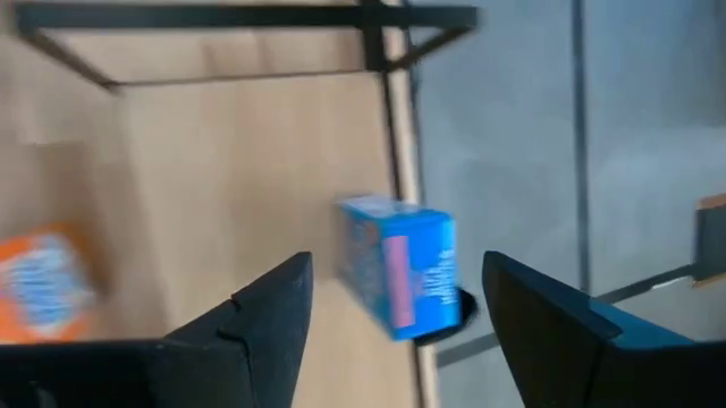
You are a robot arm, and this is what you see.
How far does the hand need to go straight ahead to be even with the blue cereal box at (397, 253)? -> 3.5 inches
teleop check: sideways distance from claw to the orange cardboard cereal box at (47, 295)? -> Left 8.4 inches
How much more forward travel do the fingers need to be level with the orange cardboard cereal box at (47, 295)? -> 3.8 inches
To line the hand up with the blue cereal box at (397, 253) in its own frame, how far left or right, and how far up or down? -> Right 0.2 inches, down 1.7 inches
